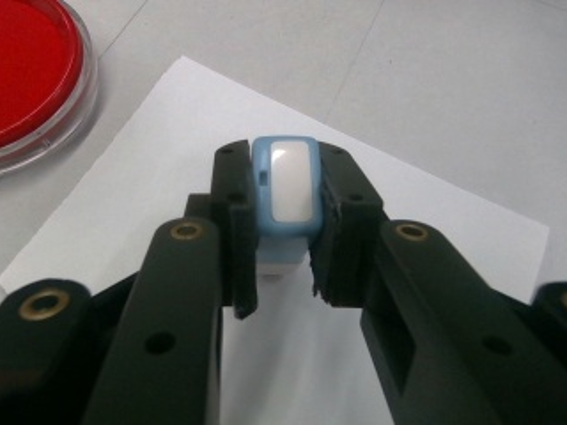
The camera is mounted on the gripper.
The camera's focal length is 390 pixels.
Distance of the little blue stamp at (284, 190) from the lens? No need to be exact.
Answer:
10 cm.
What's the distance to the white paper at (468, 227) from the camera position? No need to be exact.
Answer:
14 cm or so.
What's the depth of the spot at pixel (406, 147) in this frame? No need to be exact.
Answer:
Close to 15 cm.
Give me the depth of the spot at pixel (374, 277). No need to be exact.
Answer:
Looks like 8 cm.
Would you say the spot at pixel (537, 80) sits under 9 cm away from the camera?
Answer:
nope
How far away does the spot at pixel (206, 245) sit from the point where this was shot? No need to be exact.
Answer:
Roughly 7 cm.
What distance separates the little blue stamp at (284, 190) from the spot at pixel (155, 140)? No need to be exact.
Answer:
About 6 cm.
